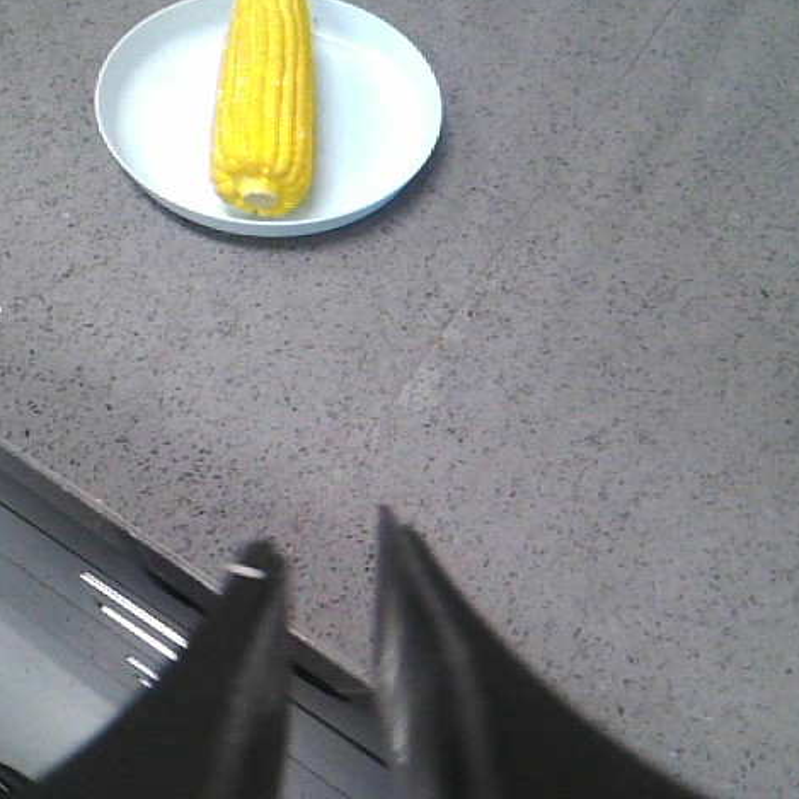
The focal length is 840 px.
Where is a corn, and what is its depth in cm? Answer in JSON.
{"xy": [263, 125], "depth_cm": 39.8}
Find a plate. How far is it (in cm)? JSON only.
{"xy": [377, 91], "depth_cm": 48.1}
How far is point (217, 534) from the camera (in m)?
0.34
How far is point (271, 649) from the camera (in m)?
0.10
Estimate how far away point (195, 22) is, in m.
0.49
